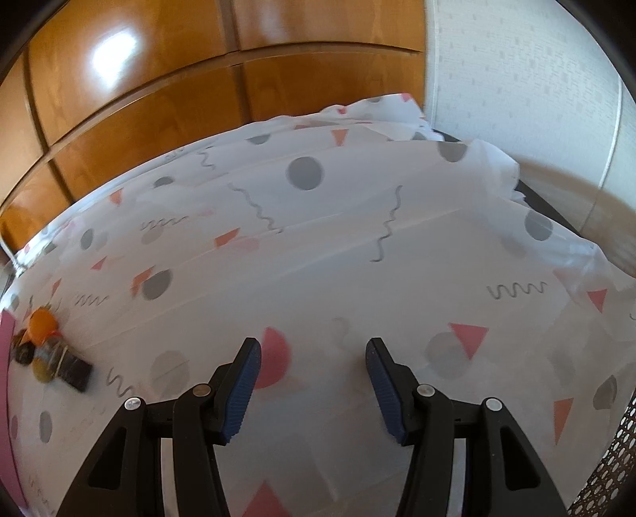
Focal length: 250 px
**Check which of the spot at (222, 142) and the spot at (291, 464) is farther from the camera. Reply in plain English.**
Comparing the spot at (222, 142) with the spot at (291, 464), the object at greater depth is the spot at (222, 142).

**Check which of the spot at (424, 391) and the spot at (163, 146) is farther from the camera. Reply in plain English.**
Comparing the spot at (424, 391) with the spot at (163, 146), the object at greater depth is the spot at (163, 146).

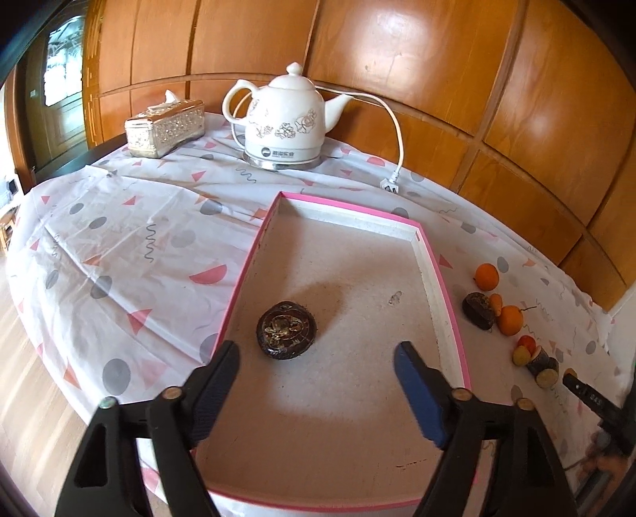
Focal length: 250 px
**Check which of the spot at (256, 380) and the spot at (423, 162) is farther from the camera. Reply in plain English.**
Comparing the spot at (256, 380) with the spot at (423, 162), the object at greater depth is the spot at (423, 162).

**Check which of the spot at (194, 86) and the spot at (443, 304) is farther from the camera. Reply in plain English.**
Comparing the spot at (194, 86) with the spot at (443, 304), the object at greater depth is the spot at (194, 86).

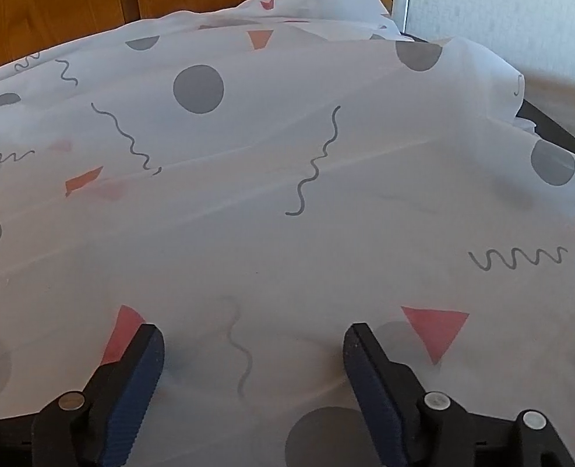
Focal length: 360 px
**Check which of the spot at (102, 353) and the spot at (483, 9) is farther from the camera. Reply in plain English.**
Comparing the spot at (102, 353) with the spot at (483, 9), the object at greater depth is the spot at (483, 9).

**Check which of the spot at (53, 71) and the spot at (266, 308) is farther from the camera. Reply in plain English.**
Comparing the spot at (53, 71) with the spot at (266, 308), the object at greater depth is the spot at (53, 71).

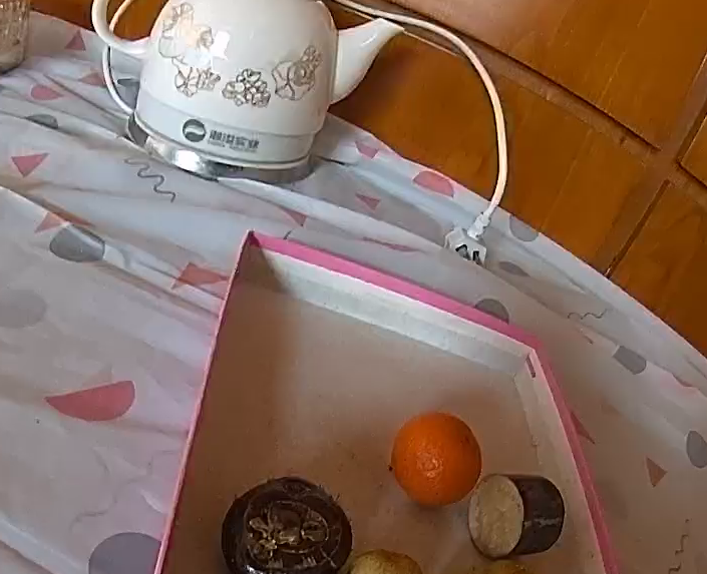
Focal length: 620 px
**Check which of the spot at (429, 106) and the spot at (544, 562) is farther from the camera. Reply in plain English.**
Comparing the spot at (429, 106) with the spot at (544, 562), the object at greater depth is the spot at (429, 106).

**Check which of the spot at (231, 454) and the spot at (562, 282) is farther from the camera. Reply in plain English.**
Comparing the spot at (231, 454) with the spot at (562, 282), the object at greater depth is the spot at (562, 282).

